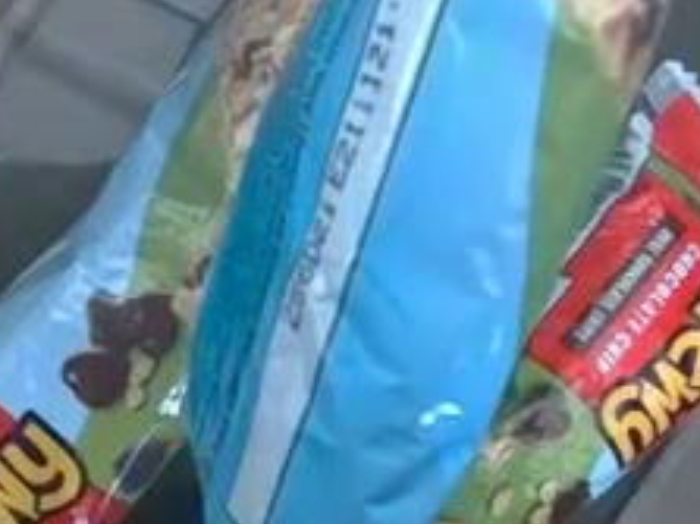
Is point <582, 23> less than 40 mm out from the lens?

no

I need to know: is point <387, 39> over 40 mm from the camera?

yes

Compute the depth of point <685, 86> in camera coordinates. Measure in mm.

Its depth is about 152 mm.

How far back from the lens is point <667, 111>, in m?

The camera is 0.148 m from point <667, 111>.

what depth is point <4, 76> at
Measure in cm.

Somewhere near 13.9 cm.

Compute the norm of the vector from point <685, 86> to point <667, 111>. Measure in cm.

Just about 0.6 cm.

